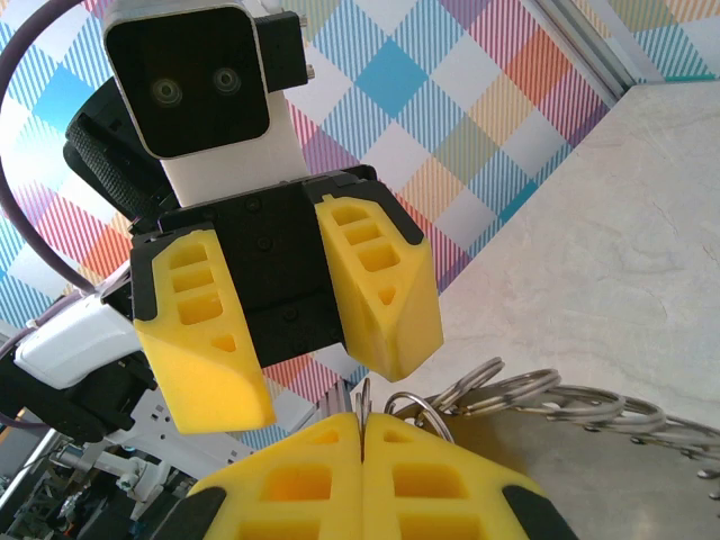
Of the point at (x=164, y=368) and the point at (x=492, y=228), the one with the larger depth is the point at (x=492, y=228).
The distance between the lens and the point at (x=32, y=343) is 368 millimetres.
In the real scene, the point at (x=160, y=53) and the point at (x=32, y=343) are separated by 345 millimetres, point to point.
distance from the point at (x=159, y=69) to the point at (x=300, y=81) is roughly 46 millimetres
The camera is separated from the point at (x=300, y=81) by 154 millimetres.
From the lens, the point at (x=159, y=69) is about 131 millimetres away.
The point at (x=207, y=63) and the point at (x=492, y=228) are 750 millimetres apart.
